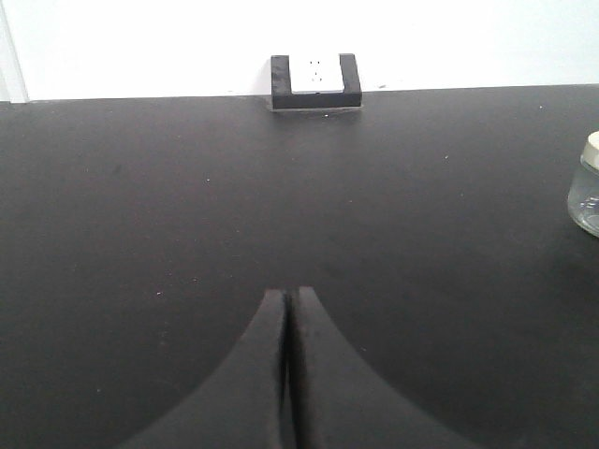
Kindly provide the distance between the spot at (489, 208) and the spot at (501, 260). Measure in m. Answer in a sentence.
Measured point to point, the spot at (489, 208) and the spot at (501, 260) are 0.089 meters apart.
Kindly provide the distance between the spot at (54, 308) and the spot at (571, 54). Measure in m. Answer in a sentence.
Measured point to point, the spot at (54, 308) and the spot at (571, 54) are 0.900 meters apart.
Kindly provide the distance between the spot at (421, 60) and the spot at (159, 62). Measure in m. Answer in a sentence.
Measured point to point, the spot at (421, 60) and the spot at (159, 62) are 0.453 meters apart.
